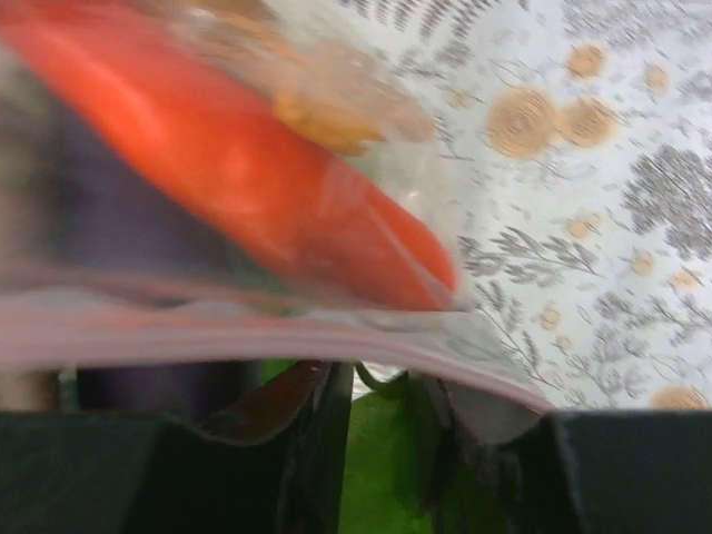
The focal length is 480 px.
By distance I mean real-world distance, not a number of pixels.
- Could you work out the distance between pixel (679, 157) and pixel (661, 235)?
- ~2.0 in
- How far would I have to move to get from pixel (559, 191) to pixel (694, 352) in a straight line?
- ~5.4 in
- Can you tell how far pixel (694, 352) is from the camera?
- ~11.9 in
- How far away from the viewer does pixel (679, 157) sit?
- ~11.6 in
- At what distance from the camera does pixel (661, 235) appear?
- ~11.8 in
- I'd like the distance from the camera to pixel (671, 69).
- ~11.5 in
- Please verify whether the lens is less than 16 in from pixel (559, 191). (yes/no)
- yes
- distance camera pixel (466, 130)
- ~12.4 in
